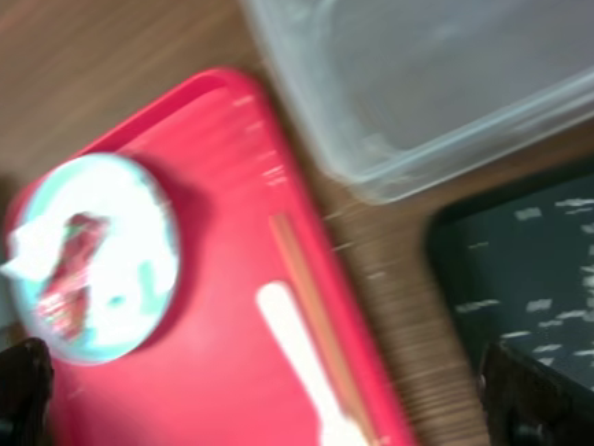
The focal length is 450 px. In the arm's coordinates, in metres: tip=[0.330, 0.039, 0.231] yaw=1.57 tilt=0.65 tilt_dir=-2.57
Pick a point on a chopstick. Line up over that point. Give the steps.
Chopstick: pixel (303, 283)
Where the gripper would land: (395, 279)
Gap right in the image ≈ -0.067 m
Gap up in the image ≈ -0.005 m
Image right, in the arm's axes = (cos(yaw), sin(yaw)) = (cos(1.57), sin(1.57)) = (0.001, 1.000)
Image up, in the arm's axes = (-sin(yaw), cos(yaw)) = (-1.000, 0.001)
Move = gap right * image right + gap up * image up = -0.067 * (0.001, 1.000) + (-0.005) * (-1.000, 0.001) = (0.005, -0.067) m
New position = tip + move = (0.330, 0.039) + (0.005, -0.067) = (0.335, -0.028) m
Length of the move = sqrt(0.005^2 + (-0.067)^2) = 0.067 m
Lined up before the move (within 0.02 m)? 0.067 >= 0.02, so no
